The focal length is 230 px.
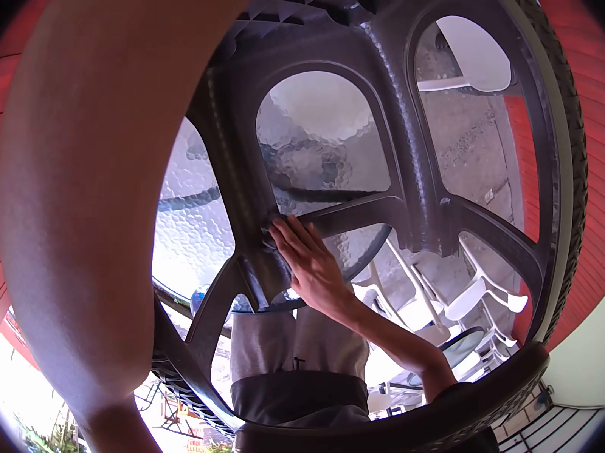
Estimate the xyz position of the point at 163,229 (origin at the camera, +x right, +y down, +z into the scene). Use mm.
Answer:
(-262, 6, 382)

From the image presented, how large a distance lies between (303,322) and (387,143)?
445mm

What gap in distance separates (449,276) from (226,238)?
198.7 cm

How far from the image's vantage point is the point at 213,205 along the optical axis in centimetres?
38.0

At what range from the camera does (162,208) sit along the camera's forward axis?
1.173 ft

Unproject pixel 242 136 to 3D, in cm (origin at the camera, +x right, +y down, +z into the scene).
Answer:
(-8.9, -13.3, 31.7)

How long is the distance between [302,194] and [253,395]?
0.43m

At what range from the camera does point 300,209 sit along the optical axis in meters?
0.41

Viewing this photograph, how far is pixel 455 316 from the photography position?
4.211 feet

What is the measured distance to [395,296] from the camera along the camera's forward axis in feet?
5.55

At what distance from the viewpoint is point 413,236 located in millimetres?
409

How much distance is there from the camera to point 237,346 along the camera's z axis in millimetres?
504

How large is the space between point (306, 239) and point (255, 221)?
8.7cm

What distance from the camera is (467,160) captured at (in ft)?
3.85

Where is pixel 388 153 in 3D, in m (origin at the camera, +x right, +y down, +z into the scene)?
(0.135, -0.115, 0.335)

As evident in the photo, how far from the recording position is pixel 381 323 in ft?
1.17
